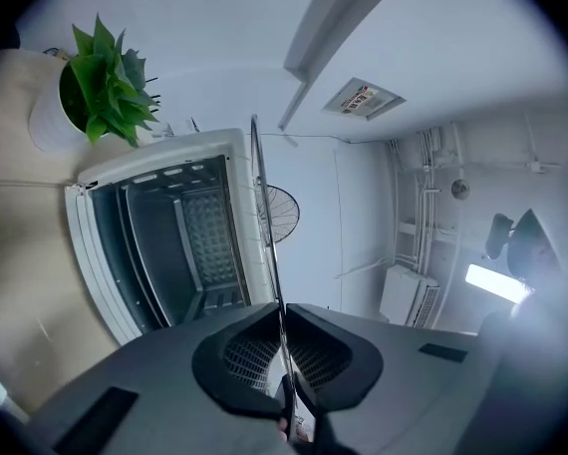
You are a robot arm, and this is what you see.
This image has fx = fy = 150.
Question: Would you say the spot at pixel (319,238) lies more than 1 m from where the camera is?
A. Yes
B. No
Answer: A.

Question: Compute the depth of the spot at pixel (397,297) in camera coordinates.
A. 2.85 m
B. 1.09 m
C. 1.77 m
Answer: C.

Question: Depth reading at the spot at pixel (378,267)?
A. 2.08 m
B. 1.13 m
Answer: A.

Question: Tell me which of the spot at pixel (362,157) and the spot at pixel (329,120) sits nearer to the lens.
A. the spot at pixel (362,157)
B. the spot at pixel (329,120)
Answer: B.

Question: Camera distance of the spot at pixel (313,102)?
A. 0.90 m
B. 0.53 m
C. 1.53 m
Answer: A.

